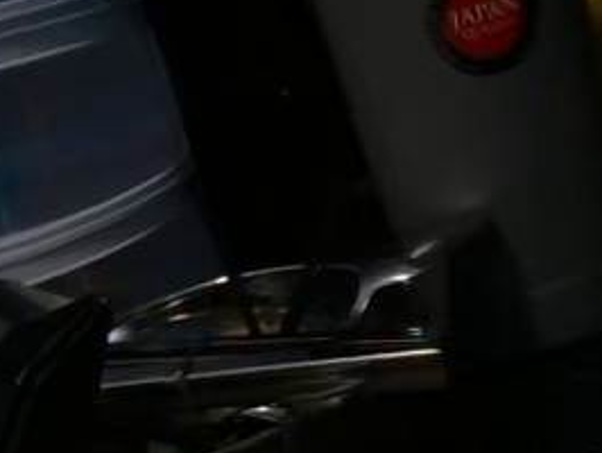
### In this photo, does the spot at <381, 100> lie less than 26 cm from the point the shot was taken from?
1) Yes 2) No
2

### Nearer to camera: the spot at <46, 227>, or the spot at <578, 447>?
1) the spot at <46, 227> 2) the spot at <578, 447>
2

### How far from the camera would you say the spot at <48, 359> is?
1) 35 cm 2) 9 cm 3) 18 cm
2

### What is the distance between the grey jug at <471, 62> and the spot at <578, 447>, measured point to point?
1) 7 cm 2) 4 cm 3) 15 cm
3

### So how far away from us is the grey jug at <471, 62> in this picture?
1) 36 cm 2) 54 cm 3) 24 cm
1

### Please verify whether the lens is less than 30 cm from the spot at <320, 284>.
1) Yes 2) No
2

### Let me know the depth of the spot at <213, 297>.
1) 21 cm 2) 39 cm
2

